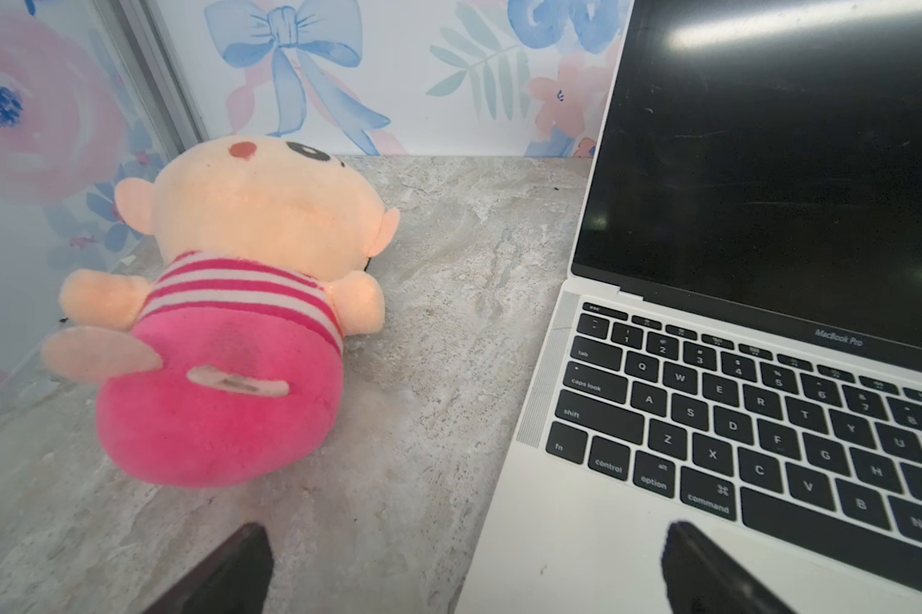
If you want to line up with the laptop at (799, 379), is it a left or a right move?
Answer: Confirmed: right.
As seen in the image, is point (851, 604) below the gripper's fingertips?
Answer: Yes.
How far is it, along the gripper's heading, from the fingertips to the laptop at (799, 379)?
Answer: Around 11.1cm forward.
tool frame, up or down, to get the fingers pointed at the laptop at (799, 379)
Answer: Shift down.
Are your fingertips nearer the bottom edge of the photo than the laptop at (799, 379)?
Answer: Yes.
